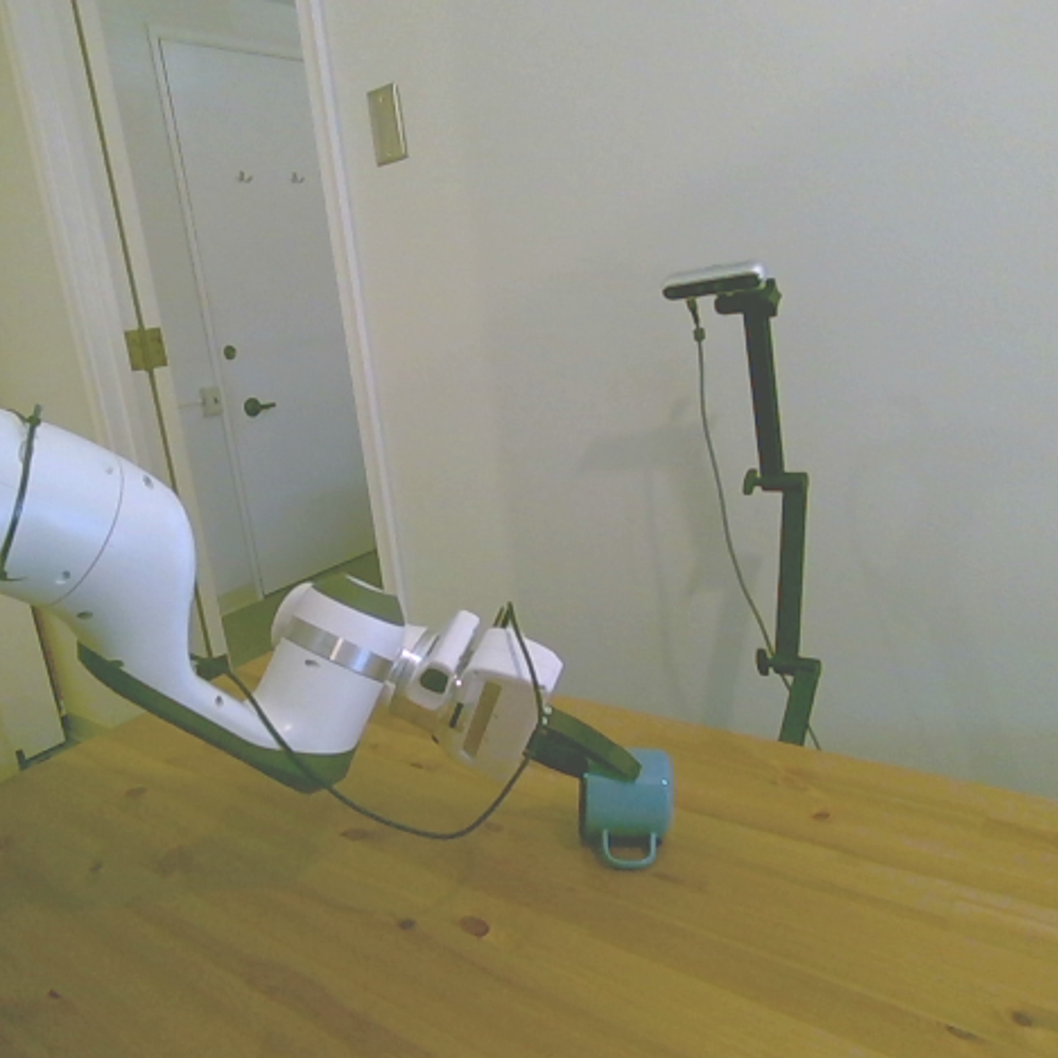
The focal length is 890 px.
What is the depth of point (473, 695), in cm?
77.9
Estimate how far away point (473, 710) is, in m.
0.804
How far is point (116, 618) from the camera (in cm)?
57.1
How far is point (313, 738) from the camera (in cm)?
69.9
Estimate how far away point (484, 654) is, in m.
0.742
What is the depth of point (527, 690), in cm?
74.2
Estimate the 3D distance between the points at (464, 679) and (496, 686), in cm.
2.9
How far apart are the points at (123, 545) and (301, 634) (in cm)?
20.1
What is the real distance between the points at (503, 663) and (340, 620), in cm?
13.9
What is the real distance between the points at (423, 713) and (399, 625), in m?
0.106
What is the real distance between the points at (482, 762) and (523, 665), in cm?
16.6
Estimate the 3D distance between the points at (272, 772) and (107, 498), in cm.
26.0
